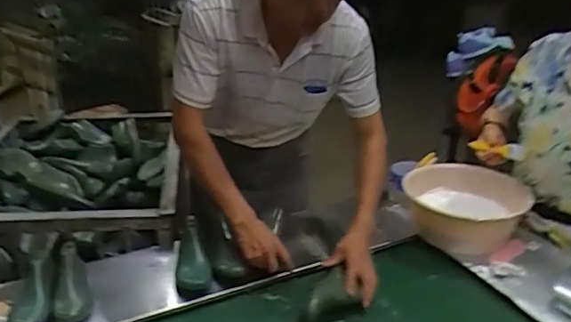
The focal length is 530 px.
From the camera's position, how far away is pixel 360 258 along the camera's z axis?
120.8 centimetres

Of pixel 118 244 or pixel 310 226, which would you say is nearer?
pixel 118 244

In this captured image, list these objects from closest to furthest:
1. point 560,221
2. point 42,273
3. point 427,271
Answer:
point 42,273 → point 427,271 → point 560,221

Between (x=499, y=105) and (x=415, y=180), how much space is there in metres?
0.370

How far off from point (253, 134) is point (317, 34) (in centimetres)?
30.0

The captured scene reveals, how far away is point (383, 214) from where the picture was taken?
5.102 feet

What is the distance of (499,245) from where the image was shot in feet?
4.418

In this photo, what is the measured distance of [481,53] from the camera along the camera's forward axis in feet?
6.857

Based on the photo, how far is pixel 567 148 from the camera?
54.41 inches

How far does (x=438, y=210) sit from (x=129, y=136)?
1.065m

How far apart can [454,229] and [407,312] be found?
349 mm

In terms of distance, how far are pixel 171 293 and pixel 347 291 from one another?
37.5 cm

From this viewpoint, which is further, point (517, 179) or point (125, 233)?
point (517, 179)

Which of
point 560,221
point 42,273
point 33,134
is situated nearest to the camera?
point 42,273

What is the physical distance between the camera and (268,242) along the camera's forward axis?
1.209 m

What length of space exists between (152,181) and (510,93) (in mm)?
1114

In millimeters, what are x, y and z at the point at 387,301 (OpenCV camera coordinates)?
(223, 307, 1163)

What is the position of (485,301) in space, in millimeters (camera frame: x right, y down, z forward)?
(442, 312, 1172)

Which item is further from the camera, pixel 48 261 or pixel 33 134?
pixel 33 134

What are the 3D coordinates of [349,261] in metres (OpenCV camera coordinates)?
(0.146, 0.227, 1.203)

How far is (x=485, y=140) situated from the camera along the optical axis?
1.410 m

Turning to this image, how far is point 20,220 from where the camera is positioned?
3.995 feet

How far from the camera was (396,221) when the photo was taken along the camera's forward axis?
1.483m
